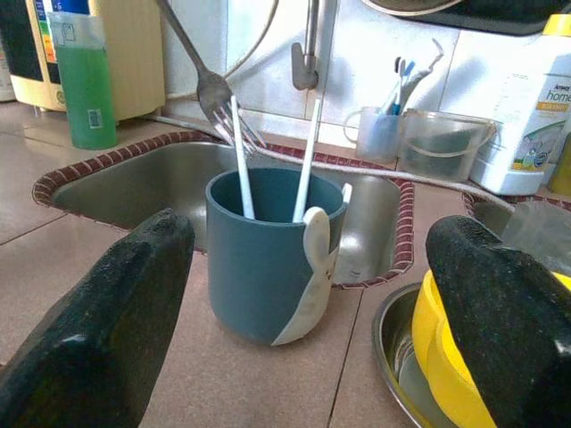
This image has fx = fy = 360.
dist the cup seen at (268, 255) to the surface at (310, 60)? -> 0.482 m
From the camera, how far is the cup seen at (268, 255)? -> 0.186 m
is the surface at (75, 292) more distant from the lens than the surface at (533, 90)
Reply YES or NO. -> NO
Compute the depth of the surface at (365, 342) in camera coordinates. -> 0.241 m
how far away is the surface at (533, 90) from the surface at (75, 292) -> 0.548 m
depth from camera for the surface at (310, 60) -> 0.585 m
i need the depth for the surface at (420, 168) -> 0.514 m
